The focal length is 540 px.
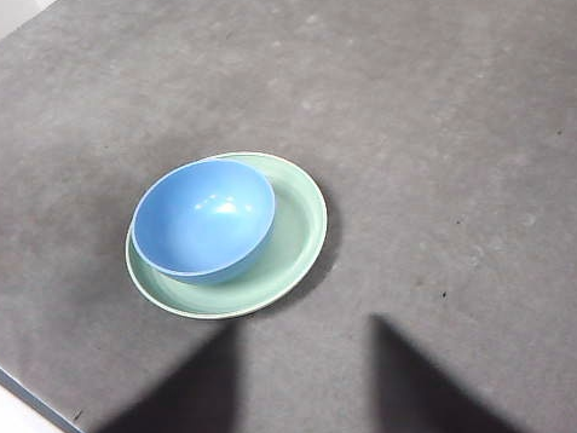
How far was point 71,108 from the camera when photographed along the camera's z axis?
0.722 meters

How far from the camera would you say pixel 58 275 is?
562mm

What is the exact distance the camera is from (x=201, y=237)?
550 millimetres

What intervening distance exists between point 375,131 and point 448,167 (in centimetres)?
9.6

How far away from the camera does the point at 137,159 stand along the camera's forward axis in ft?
2.127

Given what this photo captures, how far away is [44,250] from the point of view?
583 mm

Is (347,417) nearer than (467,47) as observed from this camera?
Yes

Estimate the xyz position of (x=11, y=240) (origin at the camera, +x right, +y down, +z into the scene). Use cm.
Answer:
(-29.7, 2.5, 59.8)

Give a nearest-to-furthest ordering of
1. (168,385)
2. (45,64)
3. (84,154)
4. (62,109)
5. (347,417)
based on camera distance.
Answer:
(168,385) → (347,417) → (84,154) → (62,109) → (45,64)

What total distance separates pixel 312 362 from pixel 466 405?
1.293 ft

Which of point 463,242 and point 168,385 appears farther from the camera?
point 463,242

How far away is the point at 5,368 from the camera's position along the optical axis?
0.507 meters

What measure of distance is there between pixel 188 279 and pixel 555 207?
0.356 metres

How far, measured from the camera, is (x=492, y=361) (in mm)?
445

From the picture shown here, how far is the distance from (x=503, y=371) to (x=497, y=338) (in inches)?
1.14

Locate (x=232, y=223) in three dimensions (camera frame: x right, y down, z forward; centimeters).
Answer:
(-5.6, 0.7, 55.3)

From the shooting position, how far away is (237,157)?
1.976 ft

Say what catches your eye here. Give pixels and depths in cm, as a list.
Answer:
- desk (450, 133): 60.1 cm
- green plate (295, 234): 54.1 cm
- blue bowl (205, 218): 56.0 cm
